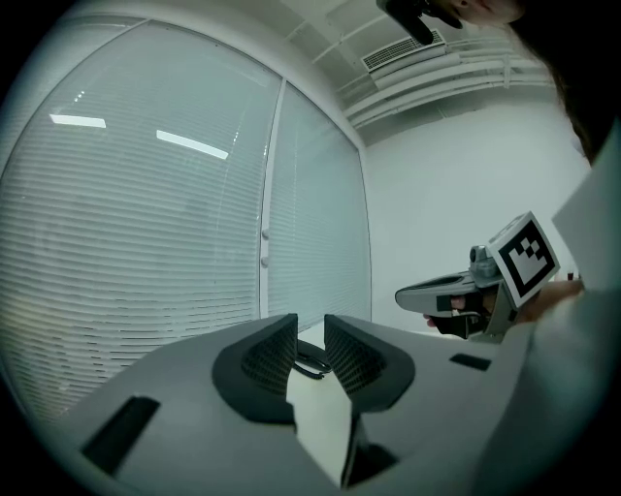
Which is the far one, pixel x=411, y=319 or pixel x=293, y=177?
pixel x=411, y=319
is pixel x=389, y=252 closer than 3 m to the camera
yes
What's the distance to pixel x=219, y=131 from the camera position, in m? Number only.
0.43
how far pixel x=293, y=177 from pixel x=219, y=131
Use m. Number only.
0.40
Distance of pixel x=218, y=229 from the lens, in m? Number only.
0.44
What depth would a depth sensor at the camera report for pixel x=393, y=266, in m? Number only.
1.22
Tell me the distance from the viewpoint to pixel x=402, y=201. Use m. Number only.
1.27
